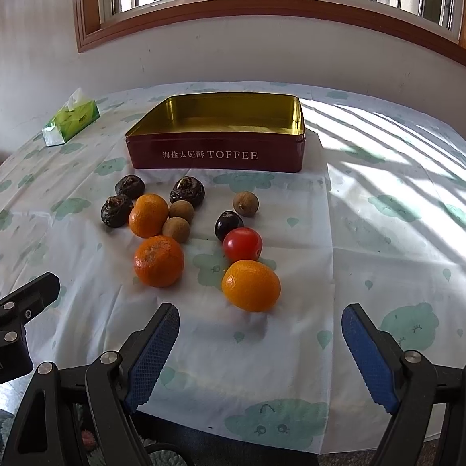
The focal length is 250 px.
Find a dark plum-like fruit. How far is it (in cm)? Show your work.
Position in the image: (228, 225)
Edge pixels: (214, 232), (238, 215)
Span in the image = √((238 − 214)² + (232 − 215)²) = 29 px
Physical span ≈ 2.6 cm
Depth = focal length × physical span ÷ span in the image = 250 × 2.6 ÷ 29 = 22.4 cm
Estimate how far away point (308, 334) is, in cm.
16.6
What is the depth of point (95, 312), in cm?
16.4
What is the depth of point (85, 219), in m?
0.236
